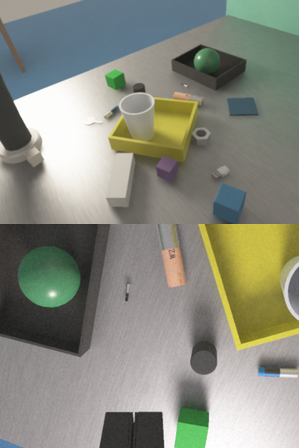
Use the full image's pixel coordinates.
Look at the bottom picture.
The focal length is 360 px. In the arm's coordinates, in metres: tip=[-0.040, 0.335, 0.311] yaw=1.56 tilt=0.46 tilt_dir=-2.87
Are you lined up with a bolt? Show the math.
Bolt: pixel (127, 291)
Spot straight below the gripper: (190, 286)
Offset right in the image ≈ -0.074 m
Offset up in the image ≈ -0.006 m
Image right, in the arm's axes = (cos(yaw), sin(yaw)) = (cos(1.56), sin(1.56)) = (0.011, 1.000)
Image up, in the arm's axes = (-sin(yaw), cos(yaw)) = (-1.000, 0.011)
Move = offset right × image right + offset up × image up = -0.074 × (0.011, 1.000) + (-0.006) × (-1.000, 0.011) = (0.005, -0.074) m
Target = tip + move = (-0.040, 0.335) + (0.005, -0.074) = (-0.035, 0.261) m
Distance to move = √(0.005² + (-0.074)²) = 0.074 m
Lined up (within 0.02 m)? 0.074 ≥ 0.02, so no
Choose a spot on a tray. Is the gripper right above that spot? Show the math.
Tray: pixel (270, 244)
Spot straight below the gripper: (190, 286)
Offset right in the image ≈ 0.086 m
Offset up in the image ≈ 0.045 m
Image right, in the arm's axes = (cos(yaw), sin(yaw)) = (cos(1.56), sin(1.56)) = (0.011, 1.000)
Image up, in the arm's axes = (-sin(yaw), cos(yaw)) = (-1.000, 0.011)
Move = offset right × image right + offset up × image up = 0.086 × (0.011, 1.000) + 0.045 × (-1.000, 0.011) = (-0.044, 0.086) m
Target = tip + move = (-0.040, 0.335) + (-0.044, 0.086) = (-0.084, 0.421) m
Distance to move = √((-0.044)² + 0.086²) = 0.097 m
Lined up (within 0.02 m)? 0.097 ≥ 0.02, so no
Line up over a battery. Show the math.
Battery: pixel (171, 253)
Spot straight below the gripper: (190, 286)
Offset right in the image ≈ -0.019 m
Offset up in the image ≈ 0.039 m
Image right, in the arm's axes = (cos(yaw), sin(yaw)) = (cos(1.56), sin(1.56)) = (0.011, 1.000)
Image up, in the arm's axes = (-sin(yaw), cos(yaw)) = (-1.000, 0.011)
Move = offset right × image right + offset up × image up = -0.019 × (0.011, 1.000) + 0.039 × (-1.000, 0.011) = (-0.039, -0.019) m
Target = tip + move = (-0.040, 0.335) + (-0.039, -0.019) = (-0.079, 0.316) m
Distance to move = √((-0.039)² + (-0.019)²) = 0.043 m
Already lined up (within 0.02 m)? 0.043 ≥ 0.02, so no
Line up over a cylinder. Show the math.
Cylinder: pixel (204, 357)
Spot straight below the gripper: (190, 286)
Offset right in the image ≈ 0.018 m
Offset up in the image ≈ -0.075 m
Image right, in the arm's axes = (cos(yaw), sin(yaw)) = (cos(1.56), sin(1.56)) = (0.011, 1.000)
Image up, in the arm's axes = (-sin(yaw), cos(yaw)) = (-1.000, 0.011)
Move = offset right × image right + offset up × image up = 0.018 × (0.011, 1.000) + (-0.075) × (-1.000, 0.011) = (0.075, 0.017) m
Target = tip + move = (-0.040, 0.335) + (0.075, 0.017) = (0.035, 0.352) m
Distance to move = √(0.075² + 0.017²) = 0.077 m
Already lined up (within 0.02 m)? 0.077 ≥ 0.02, so no
